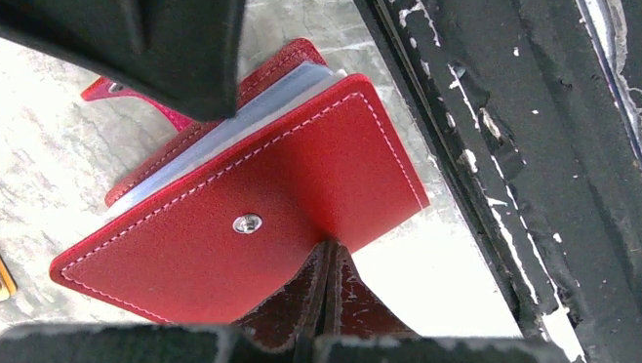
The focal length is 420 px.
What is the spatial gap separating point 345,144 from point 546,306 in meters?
0.124

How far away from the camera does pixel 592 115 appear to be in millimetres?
158

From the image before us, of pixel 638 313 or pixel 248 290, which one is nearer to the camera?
pixel 248 290

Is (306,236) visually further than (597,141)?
No

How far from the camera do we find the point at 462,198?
17.1cm

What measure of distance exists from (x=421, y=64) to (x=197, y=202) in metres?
0.098

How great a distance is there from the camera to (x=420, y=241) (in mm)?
175

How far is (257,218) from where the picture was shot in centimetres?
12.8

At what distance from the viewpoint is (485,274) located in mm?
176

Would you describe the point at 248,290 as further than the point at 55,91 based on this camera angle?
No

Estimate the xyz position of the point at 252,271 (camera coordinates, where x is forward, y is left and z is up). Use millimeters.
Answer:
(139, 22, -30)

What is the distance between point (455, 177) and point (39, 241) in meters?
0.179

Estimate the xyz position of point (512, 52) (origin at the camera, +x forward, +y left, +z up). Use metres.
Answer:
(0.156, -0.072, 0.049)

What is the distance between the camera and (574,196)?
0.165 metres

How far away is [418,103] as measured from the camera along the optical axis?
16.4 cm

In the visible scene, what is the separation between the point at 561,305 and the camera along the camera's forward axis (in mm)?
175

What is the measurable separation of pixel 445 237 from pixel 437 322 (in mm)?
40

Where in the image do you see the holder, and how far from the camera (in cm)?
(260,212), 12.7 cm
